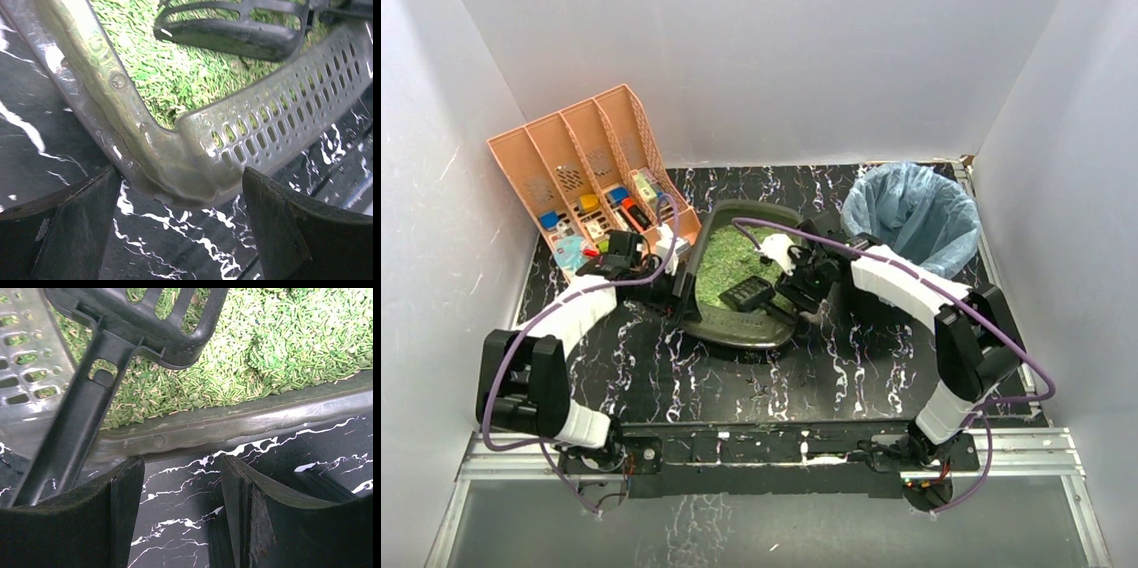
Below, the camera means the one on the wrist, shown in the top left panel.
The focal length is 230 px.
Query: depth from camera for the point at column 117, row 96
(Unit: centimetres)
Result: 11.3 centimetres.
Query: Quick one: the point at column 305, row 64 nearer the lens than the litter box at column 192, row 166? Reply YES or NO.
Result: NO.
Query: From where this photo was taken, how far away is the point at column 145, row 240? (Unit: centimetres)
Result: 22.3 centimetres.
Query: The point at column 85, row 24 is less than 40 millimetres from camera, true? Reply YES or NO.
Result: NO.
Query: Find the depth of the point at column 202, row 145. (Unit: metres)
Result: 0.138 metres.
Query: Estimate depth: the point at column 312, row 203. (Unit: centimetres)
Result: 8.6 centimetres.
